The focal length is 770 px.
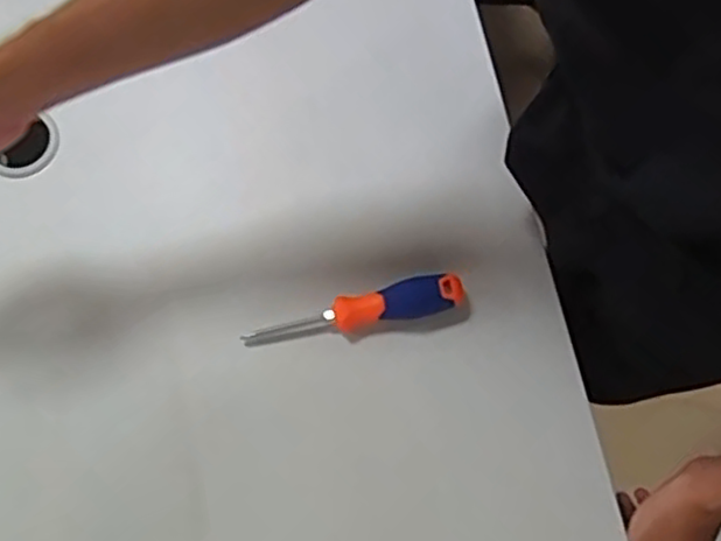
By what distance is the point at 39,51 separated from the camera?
0.47 meters

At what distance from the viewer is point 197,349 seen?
64.1cm

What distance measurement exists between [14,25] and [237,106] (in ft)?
0.98

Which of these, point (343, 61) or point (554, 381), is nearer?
point (554, 381)

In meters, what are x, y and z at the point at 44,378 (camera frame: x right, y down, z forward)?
(-0.264, 0.090, 0.642)

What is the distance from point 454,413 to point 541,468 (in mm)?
81

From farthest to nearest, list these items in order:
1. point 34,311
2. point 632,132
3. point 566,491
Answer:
point 34,311
point 566,491
point 632,132

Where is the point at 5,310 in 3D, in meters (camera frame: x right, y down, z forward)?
(-0.308, 0.035, 0.667)

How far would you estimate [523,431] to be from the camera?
0.62 metres

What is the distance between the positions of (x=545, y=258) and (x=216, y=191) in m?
0.30

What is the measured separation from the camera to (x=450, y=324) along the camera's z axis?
0.64m

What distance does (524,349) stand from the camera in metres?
0.64

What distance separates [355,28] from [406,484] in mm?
414

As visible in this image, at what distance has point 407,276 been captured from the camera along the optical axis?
65.5 centimetres

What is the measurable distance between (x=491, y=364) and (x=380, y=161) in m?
0.21

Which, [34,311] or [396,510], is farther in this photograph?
[34,311]

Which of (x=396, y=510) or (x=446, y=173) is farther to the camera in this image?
(x=446, y=173)

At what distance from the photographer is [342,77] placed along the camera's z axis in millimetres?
715

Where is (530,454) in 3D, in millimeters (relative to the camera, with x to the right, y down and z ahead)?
(136, 148, 617)

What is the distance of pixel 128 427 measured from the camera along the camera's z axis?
0.62 m

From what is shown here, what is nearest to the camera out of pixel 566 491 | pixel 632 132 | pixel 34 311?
pixel 632 132

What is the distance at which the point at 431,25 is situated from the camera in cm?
70.6

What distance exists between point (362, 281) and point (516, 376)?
15.1cm
